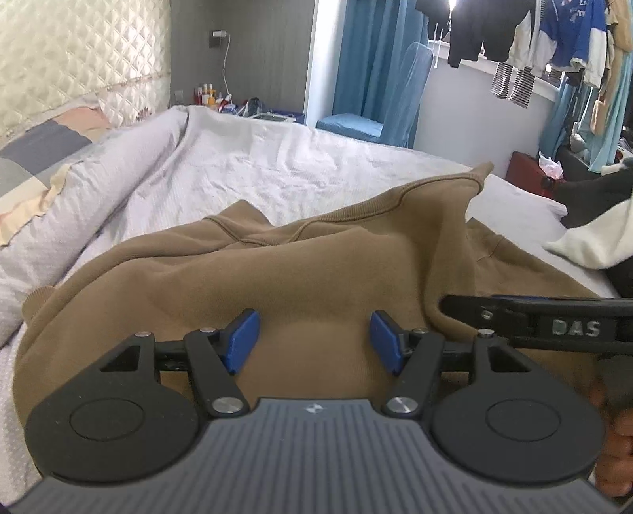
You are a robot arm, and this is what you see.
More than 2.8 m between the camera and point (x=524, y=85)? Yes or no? no
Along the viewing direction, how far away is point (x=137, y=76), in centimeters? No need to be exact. Depth: 71 cm.
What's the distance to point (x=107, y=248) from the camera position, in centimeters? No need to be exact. 33 cm or so.
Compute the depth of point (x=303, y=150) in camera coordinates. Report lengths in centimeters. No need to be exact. It's 63 cm away.
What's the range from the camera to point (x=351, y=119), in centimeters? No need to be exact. About 167 cm from the camera.
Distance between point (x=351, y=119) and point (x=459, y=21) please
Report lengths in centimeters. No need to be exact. Somewhere around 91 cm.
